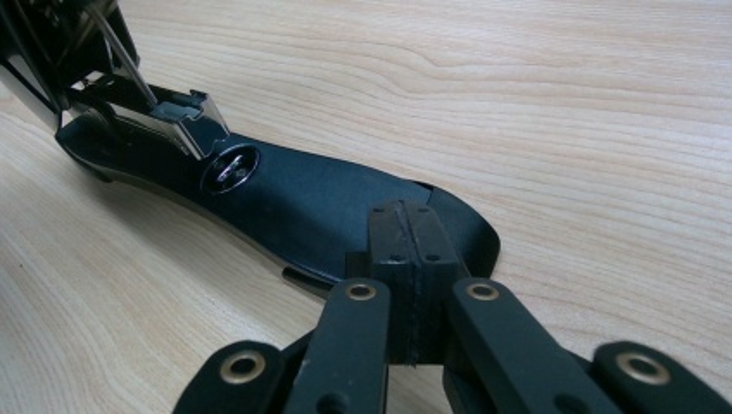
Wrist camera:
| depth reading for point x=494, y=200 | 5.4 inches. |
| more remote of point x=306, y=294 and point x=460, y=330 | Point x=306, y=294. |
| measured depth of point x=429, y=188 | 4.7 inches. |
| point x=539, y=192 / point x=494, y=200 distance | 0.6 inches. |
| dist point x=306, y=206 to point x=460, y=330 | 3.2 inches. |
